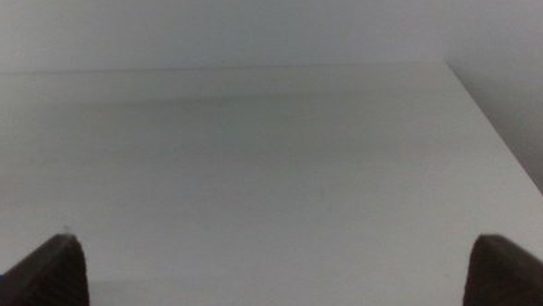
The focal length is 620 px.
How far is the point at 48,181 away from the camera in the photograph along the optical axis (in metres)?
0.464

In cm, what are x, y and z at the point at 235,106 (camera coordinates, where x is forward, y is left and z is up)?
(57.6, 3.4, 4.4)

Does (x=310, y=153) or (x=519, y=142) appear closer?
(x=310, y=153)

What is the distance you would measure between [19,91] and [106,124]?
113 mm

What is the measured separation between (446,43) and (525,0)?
8.7cm

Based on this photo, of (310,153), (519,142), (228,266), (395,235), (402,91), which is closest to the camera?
(228,266)

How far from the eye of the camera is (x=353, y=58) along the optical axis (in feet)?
2.184

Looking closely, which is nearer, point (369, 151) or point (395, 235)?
point (395, 235)

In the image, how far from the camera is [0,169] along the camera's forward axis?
0.477 metres

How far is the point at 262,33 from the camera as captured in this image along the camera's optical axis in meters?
0.645

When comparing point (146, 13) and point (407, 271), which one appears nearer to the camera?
point (407, 271)

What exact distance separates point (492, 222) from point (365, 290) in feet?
0.382

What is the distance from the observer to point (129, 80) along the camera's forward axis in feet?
2.029

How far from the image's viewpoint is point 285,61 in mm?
663

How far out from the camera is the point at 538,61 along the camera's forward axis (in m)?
0.679

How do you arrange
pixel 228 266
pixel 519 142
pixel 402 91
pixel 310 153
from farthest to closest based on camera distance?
pixel 519 142
pixel 402 91
pixel 310 153
pixel 228 266

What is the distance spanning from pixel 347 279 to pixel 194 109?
24.9cm

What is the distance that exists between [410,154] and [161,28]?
0.291 meters

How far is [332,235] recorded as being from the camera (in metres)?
0.421

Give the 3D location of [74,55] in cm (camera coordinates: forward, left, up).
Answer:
(64.7, 20.9, 10.3)

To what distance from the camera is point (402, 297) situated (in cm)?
37.6

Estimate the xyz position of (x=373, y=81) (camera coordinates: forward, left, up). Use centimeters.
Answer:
(63.0, -10.3, 7.2)

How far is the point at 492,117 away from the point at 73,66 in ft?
1.539
